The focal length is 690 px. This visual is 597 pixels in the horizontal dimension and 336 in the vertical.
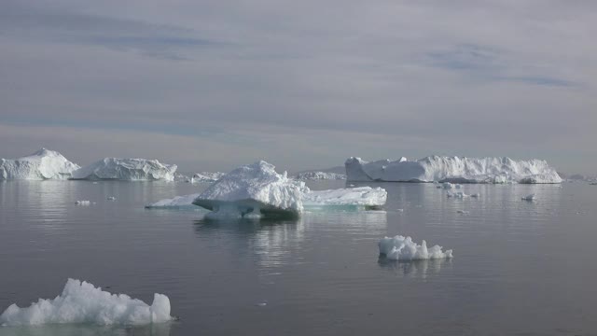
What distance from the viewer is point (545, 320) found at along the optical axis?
11555 mm

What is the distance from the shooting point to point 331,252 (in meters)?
19.5

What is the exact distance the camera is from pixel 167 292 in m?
13.5

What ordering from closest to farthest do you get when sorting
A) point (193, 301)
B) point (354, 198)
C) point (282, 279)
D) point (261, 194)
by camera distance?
1. point (193, 301)
2. point (282, 279)
3. point (261, 194)
4. point (354, 198)

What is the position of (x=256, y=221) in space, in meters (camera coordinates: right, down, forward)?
(-1.81, 2.28, 29.50)

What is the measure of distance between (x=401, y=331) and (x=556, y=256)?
34.1 ft

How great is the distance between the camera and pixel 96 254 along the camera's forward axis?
18.8m

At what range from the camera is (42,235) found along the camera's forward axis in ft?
76.9

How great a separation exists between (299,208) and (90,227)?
878cm

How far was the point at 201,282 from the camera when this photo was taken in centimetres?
1459

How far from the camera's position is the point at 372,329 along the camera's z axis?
1085 cm

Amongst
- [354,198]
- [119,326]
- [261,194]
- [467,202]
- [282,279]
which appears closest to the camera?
[119,326]

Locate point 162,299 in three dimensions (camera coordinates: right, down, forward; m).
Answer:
(-2.15, 2.08, 10.99)

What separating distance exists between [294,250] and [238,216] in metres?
11.0

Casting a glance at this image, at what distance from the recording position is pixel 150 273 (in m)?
15.6

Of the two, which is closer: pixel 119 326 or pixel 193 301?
pixel 119 326

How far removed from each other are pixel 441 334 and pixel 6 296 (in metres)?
7.98

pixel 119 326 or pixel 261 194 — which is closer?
pixel 119 326

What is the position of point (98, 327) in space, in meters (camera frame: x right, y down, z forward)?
(-3.07, 2.44, 10.62)

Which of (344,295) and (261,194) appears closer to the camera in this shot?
(344,295)

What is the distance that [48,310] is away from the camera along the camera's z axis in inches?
424

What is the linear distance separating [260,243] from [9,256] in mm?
7240

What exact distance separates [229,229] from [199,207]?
10.1m
